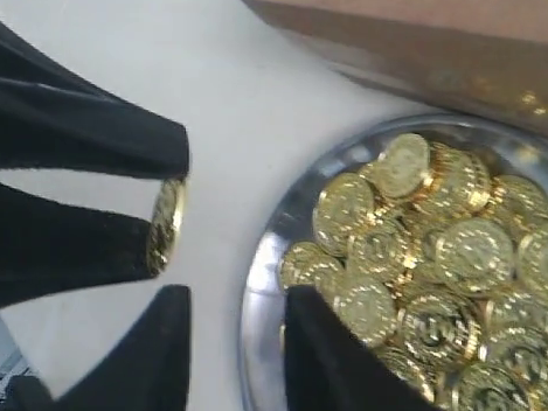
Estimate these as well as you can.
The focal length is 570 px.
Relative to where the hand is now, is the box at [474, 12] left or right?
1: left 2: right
2
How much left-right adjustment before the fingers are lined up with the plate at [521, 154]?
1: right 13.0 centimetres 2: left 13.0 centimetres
1
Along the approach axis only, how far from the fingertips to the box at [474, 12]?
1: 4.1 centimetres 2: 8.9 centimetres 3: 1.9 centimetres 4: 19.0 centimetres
2
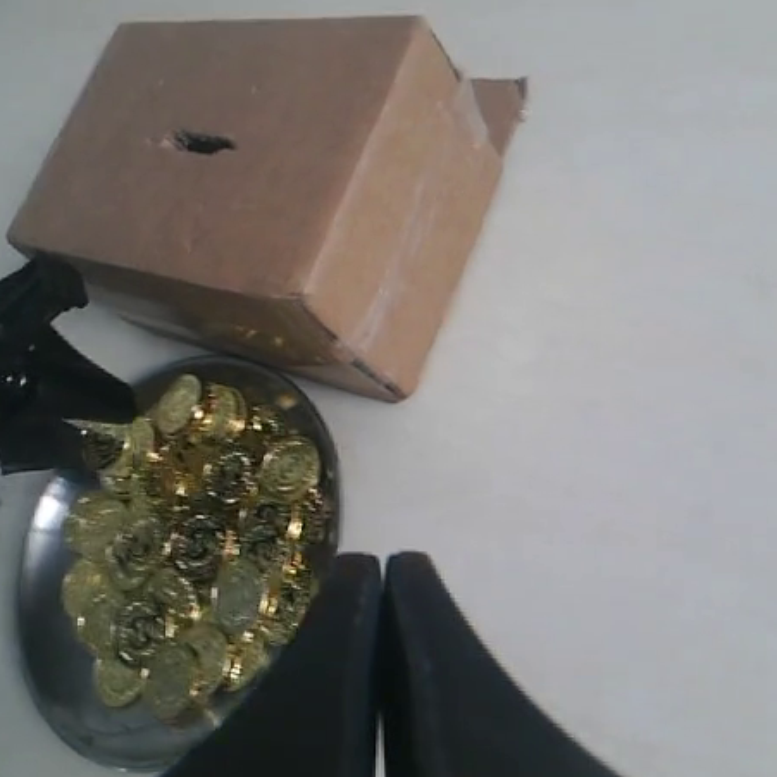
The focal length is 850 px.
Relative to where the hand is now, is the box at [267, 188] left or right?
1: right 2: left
2
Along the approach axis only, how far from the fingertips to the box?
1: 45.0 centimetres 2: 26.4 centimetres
2
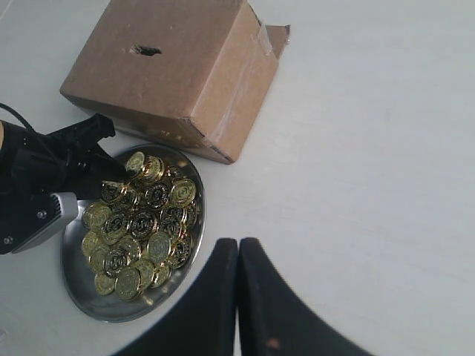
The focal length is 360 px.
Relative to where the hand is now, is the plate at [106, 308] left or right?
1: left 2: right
1
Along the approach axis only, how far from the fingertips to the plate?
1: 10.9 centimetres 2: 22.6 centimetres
2
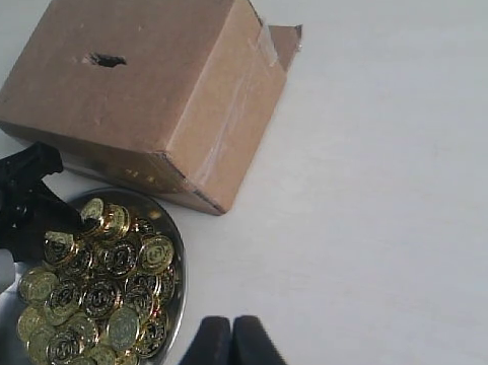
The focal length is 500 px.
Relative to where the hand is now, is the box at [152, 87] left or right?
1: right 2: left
2
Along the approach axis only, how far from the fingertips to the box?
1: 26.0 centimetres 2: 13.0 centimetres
1
